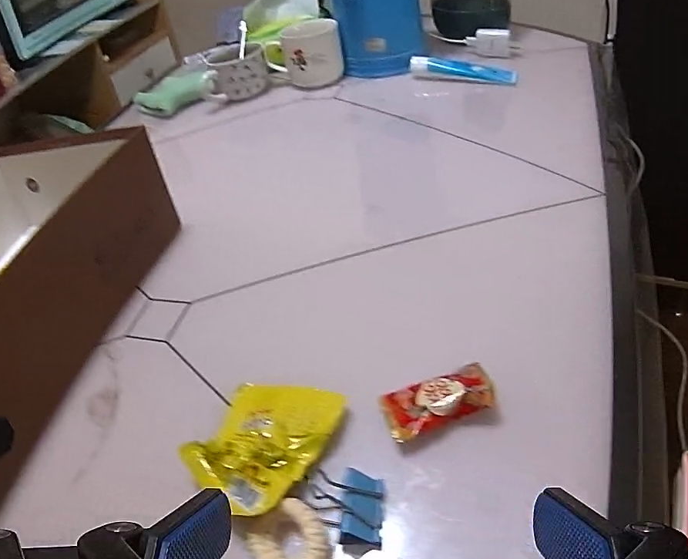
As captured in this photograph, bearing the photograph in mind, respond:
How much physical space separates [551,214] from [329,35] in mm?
427

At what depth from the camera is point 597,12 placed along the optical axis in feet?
3.894

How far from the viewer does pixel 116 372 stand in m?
0.440

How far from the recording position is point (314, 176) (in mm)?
606

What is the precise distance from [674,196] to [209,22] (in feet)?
4.294

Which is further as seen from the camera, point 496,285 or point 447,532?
point 496,285

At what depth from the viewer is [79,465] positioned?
1.234 feet

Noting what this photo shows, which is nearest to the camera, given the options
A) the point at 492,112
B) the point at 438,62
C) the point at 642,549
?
the point at 642,549

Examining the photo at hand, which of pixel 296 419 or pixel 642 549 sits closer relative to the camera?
pixel 642 549

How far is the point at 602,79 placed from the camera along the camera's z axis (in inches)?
28.16

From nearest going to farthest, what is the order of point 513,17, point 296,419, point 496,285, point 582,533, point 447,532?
point 582,533 → point 447,532 → point 296,419 → point 496,285 → point 513,17

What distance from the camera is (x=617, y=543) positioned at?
0.085 metres

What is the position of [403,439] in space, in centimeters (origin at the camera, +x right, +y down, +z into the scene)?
(3.6, 9.7, 33.9)

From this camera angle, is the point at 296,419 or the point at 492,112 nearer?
the point at 296,419

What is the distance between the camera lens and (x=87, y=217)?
0.443m

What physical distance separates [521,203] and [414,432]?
27.2cm

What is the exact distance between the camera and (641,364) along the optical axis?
1.196 feet

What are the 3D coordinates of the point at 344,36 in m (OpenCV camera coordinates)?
(-0.003, -0.347, 0.769)

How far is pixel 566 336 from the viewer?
392mm

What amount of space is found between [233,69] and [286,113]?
111mm

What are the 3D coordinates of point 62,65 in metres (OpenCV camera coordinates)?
(-0.748, -0.592, 1.333)

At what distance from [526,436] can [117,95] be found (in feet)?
4.651

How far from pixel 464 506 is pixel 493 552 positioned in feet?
0.110
